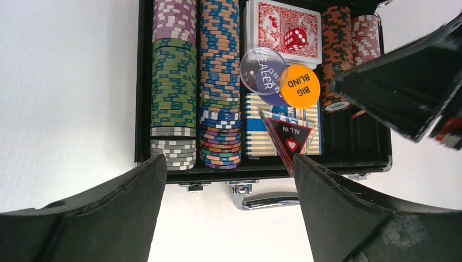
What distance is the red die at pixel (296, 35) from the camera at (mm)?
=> Estimated at 245 millimetres.
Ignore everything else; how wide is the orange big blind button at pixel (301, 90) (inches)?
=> I'd put it at 1.6 inches.
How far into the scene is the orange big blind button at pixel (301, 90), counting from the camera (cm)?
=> Roughly 25.0 centimetres from the viewpoint.
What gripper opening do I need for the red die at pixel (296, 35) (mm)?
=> I'd say 23 millimetres.
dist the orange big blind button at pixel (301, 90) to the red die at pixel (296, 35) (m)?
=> approx 0.057 metres
